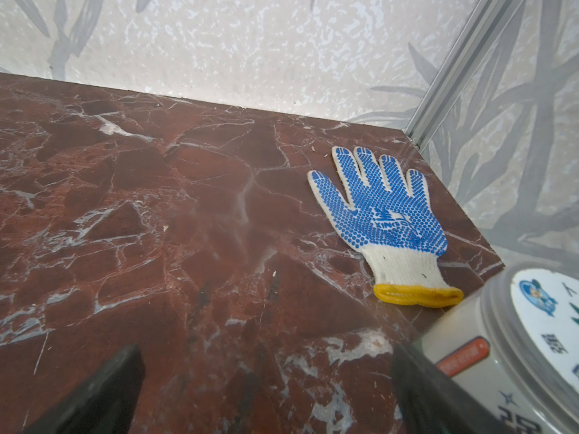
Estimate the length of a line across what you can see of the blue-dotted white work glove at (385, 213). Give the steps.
Real size ~ 20.6 cm
Edges: (347, 149), (442, 306)
Size in pixels = sqrt((442 - 347)**2 + (306 - 149)**2) = 184 px
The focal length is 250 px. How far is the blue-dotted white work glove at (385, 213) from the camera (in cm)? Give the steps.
Depth = focal length * real size / size in pixels = 250 * 20.6 / 184 = 28.0 cm
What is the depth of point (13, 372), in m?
0.141
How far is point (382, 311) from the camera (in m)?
0.204
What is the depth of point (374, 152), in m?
0.368
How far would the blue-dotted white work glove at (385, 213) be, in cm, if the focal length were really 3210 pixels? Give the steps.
Depth = focal length * real size / size in pixels = 3210 * 20.6 / 184 = 359.4 cm
